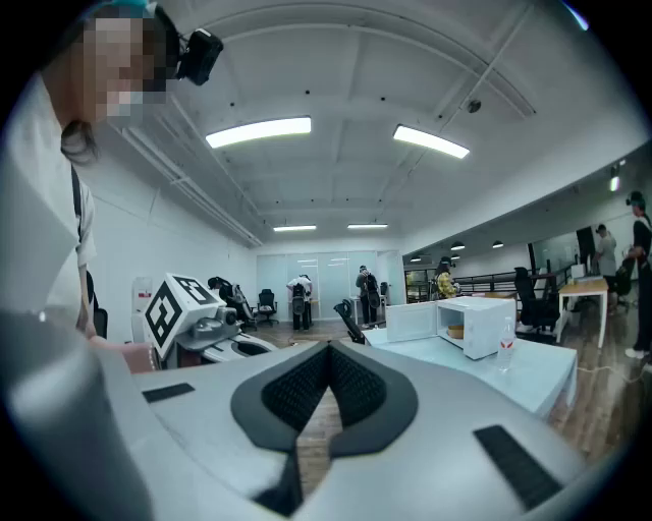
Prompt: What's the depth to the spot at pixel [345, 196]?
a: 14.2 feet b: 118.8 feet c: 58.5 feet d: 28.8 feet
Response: a

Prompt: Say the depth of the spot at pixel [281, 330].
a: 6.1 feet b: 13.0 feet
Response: b

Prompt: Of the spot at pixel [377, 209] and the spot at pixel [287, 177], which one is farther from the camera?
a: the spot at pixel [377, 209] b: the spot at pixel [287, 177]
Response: a

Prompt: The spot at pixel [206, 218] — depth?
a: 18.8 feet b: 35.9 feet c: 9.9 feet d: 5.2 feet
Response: c

